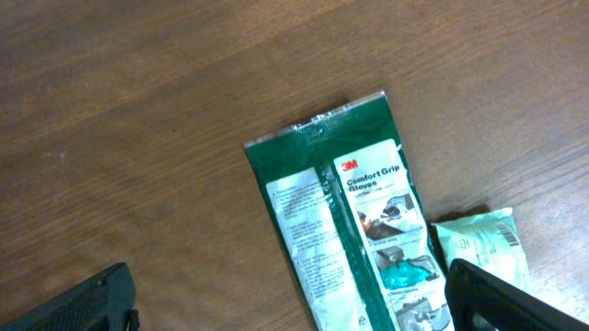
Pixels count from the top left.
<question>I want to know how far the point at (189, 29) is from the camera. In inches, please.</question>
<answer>12.3 inches</answer>
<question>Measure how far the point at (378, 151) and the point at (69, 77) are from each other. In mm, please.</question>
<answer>304 millimetres</answer>
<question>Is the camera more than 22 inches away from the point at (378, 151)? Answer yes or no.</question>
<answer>No</answer>
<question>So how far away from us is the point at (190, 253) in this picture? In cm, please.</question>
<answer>30.5 centimetres</answer>
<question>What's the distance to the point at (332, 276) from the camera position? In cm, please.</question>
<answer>30.2 centimetres</answer>
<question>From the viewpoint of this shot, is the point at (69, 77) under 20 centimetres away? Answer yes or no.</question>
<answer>No</answer>
